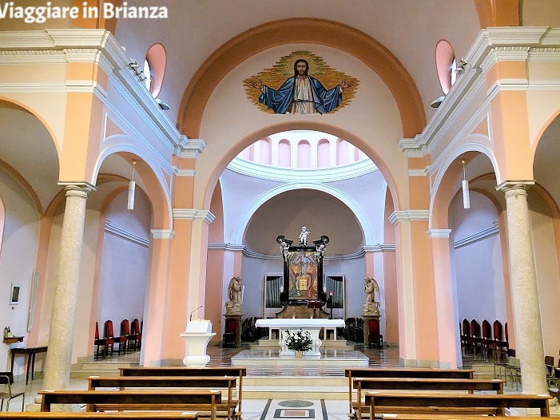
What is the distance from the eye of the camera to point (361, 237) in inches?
833

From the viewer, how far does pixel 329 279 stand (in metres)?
20.8

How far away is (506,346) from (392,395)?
31.7 ft

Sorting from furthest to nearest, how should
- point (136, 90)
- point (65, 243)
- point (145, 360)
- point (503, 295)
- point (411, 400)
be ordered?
point (503, 295) → point (145, 360) → point (136, 90) → point (65, 243) → point (411, 400)

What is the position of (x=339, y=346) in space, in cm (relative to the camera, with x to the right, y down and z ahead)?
(201, 458, 1591)

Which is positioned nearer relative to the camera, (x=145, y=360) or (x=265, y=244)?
(x=145, y=360)

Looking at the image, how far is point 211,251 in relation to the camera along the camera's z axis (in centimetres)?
1823

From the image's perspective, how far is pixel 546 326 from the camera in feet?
37.8

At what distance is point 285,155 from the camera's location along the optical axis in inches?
799

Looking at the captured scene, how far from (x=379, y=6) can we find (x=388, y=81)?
7.02 ft

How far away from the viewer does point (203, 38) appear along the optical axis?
11.4 metres

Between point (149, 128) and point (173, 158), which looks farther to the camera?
point (173, 158)

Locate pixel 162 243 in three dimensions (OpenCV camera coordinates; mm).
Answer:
(-2776, 785, 11397)

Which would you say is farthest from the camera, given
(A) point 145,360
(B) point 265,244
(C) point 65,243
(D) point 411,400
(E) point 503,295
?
(B) point 265,244

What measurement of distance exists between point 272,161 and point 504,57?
13.2m

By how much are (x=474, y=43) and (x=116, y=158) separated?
7.51 metres

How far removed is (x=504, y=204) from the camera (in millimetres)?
12662

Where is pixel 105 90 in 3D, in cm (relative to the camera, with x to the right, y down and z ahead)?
(-282, -192, 779)

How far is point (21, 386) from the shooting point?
1070cm

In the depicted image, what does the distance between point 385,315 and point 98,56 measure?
1389 centimetres

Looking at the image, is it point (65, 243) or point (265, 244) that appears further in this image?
point (265, 244)

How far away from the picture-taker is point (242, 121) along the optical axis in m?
12.6

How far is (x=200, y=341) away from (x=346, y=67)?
7768mm
